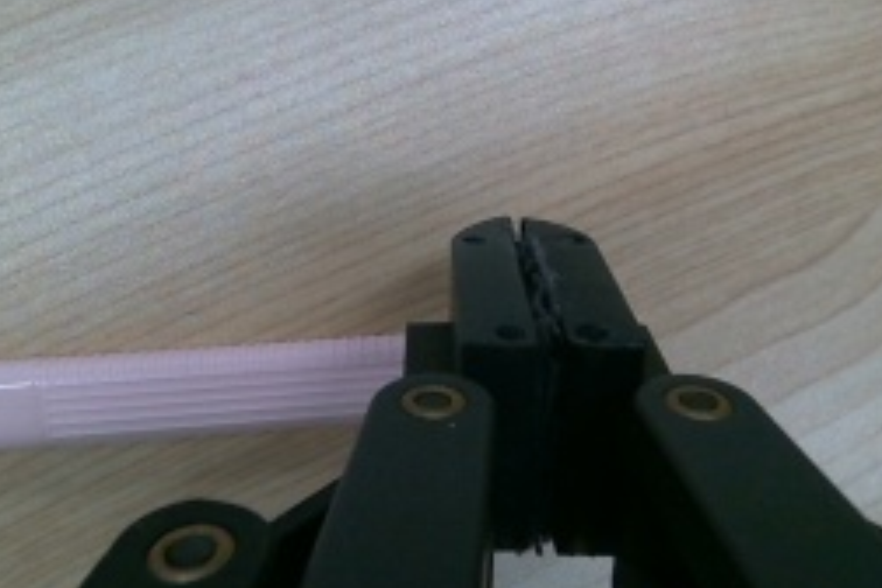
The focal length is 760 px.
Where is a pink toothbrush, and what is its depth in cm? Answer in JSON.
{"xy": [285, 386], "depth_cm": 11.4}
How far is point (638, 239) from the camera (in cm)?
12.0
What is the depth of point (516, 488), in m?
0.081
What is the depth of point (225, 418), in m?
0.114
